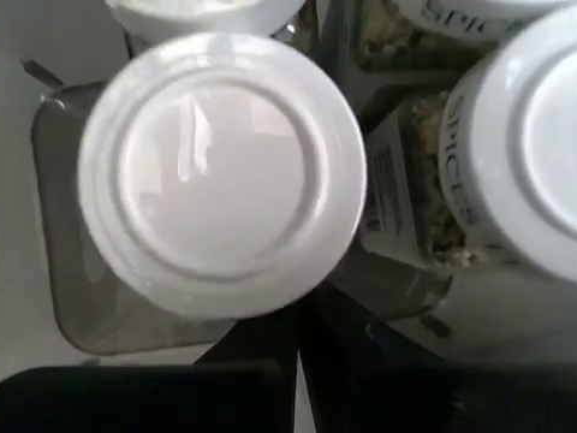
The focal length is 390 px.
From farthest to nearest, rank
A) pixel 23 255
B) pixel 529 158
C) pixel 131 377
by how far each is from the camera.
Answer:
pixel 23 255 → pixel 529 158 → pixel 131 377

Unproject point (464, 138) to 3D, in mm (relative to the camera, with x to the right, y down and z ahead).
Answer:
(26, -12, 61)

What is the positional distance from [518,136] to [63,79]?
180mm

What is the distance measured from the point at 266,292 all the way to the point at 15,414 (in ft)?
0.128

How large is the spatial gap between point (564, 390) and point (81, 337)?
17.8 centimetres

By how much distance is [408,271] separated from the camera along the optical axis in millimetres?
169

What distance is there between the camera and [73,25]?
0.168m

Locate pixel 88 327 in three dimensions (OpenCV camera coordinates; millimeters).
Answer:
(-89, 49, 166)

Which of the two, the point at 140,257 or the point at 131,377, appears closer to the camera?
the point at 131,377

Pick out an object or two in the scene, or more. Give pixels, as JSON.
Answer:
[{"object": "white-lidded spice jar", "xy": [220, 172]}]

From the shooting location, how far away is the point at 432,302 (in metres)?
0.170

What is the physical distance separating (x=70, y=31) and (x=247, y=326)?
168mm

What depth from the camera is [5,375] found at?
165 millimetres

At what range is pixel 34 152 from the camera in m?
0.166

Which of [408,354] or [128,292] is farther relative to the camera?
[128,292]

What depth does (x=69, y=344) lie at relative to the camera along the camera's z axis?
16.6 centimetres

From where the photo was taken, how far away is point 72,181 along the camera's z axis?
166 mm

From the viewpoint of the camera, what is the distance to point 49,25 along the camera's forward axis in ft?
0.551
